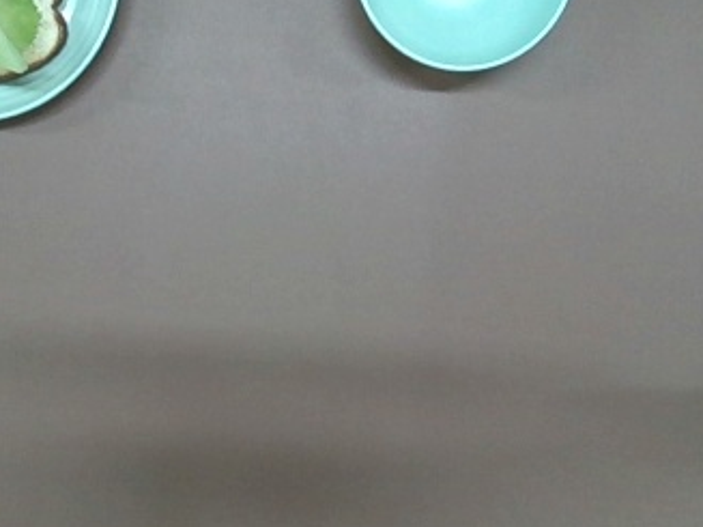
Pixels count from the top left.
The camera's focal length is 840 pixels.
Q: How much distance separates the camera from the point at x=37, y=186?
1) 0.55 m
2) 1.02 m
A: 1
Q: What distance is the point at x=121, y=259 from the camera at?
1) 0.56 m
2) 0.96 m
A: 1
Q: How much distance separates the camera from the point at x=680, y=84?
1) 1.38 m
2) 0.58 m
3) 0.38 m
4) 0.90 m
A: 2
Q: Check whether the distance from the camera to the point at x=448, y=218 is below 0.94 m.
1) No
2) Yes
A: 2
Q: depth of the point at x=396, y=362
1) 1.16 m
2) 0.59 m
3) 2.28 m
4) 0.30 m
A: 2
